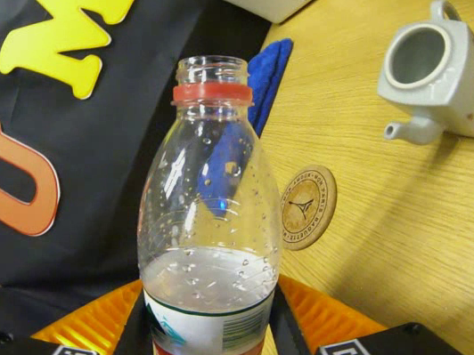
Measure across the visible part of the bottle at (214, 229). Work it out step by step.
Actual size: about 5.4 cm
Edges: (137, 229), (279, 229)
Size in pixels = 279 - 137 = 142 px
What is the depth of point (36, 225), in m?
0.580
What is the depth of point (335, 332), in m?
0.081
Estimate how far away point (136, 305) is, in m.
0.109
